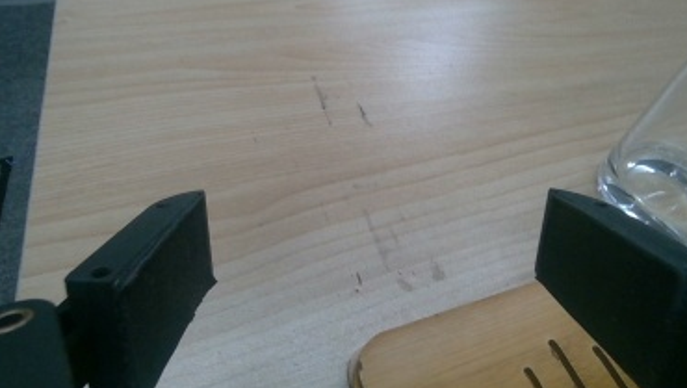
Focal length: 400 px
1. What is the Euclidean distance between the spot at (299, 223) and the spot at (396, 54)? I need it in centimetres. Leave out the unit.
14.6
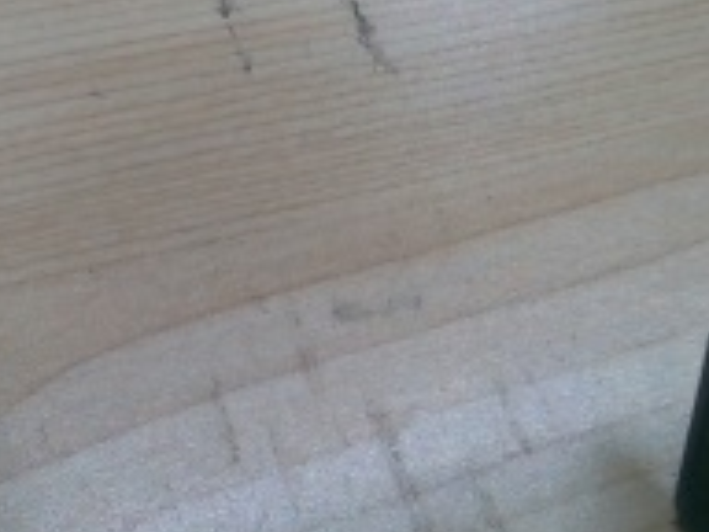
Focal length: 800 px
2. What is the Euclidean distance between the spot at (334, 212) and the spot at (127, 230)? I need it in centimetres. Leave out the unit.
3.0
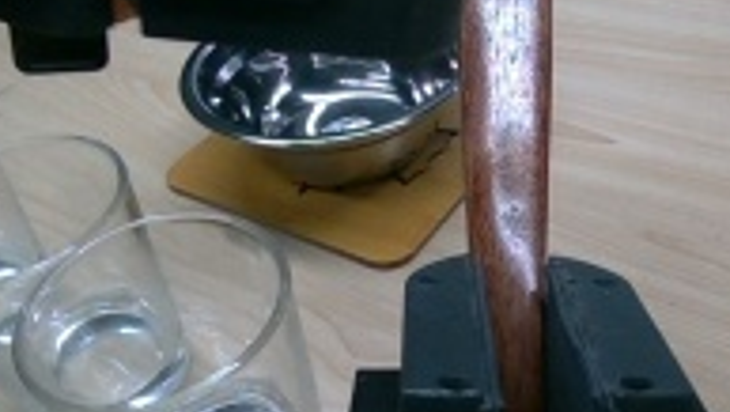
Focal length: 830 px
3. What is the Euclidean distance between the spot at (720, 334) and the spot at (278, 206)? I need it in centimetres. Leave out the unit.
19.4
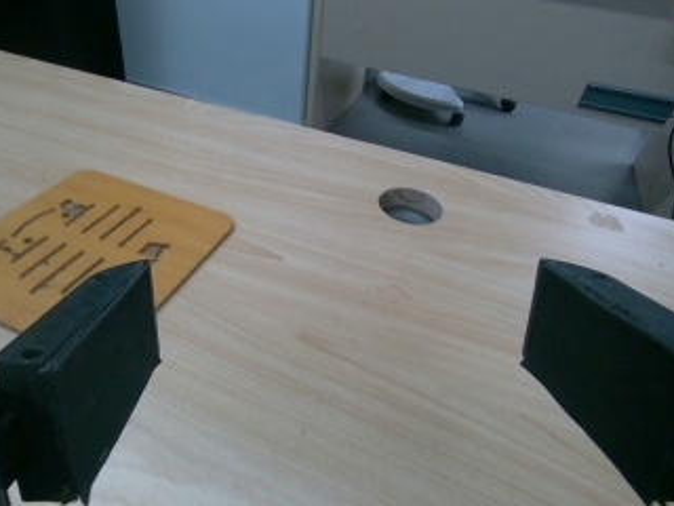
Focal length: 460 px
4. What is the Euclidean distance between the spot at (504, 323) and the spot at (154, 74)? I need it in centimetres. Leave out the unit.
181.8
